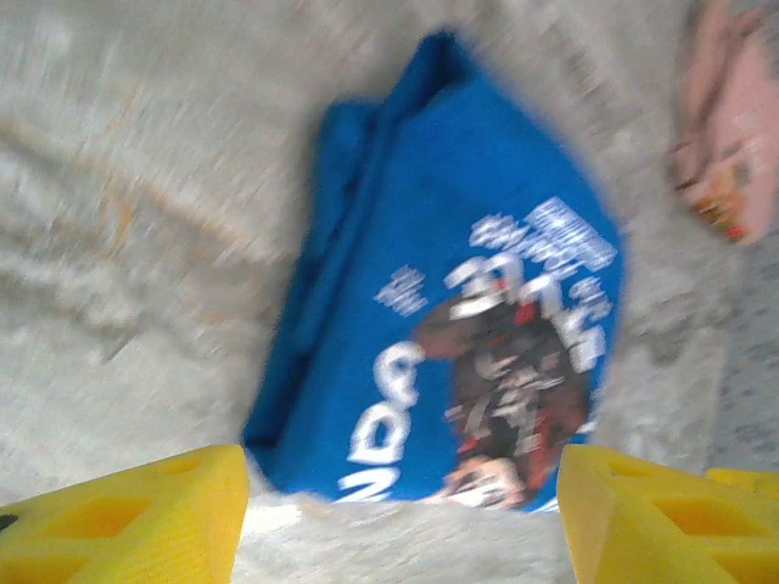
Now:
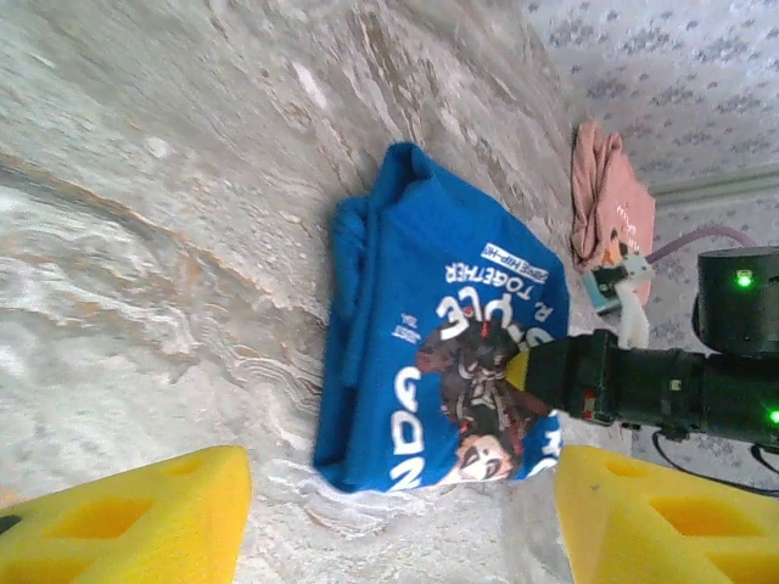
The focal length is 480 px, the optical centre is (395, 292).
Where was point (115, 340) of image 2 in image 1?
[17, 313]
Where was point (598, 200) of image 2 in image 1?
[713, 105]
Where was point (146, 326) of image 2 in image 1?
[60, 291]
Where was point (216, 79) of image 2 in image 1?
out of view
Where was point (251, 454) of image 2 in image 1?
[220, 440]
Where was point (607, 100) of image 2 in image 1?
out of view
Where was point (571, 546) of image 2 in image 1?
on the gripper
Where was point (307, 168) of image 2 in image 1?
[296, 64]
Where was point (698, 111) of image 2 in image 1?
out of view
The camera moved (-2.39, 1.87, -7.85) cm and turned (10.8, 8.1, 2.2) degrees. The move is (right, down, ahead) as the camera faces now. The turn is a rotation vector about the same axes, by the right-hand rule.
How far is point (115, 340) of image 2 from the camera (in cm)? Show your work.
In image 1: (17, 313)
Lens distortion: small
Without the rotation = (17, 313) rotated by (-10.8, -8.1, -2.2) degrees = (-120, 434)
Parallax in x = -120 - 115 = -235 px
Pixels from centre = -120 - 395 = -515 px
Depth = (focal length * move right - pixels from centre * move ahead) / parallax = (480 * (-2.39) - (-515) * (-7.85)) / (-235) = (-1147.2 - 4042.75) / (-235) = -5189.95 / (-235) = 22.1 cm
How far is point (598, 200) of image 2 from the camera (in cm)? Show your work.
In image 1: (713, 105)
Lens distortion: small
Without the rotation = (713, 105) rotated by (-10.8, -8.1, -2.2) degrees = (605, 204)
Parallax in x = 605 - 598 = 7 px, too small to triangulate
Depth by eye ≈ 60.2 cm
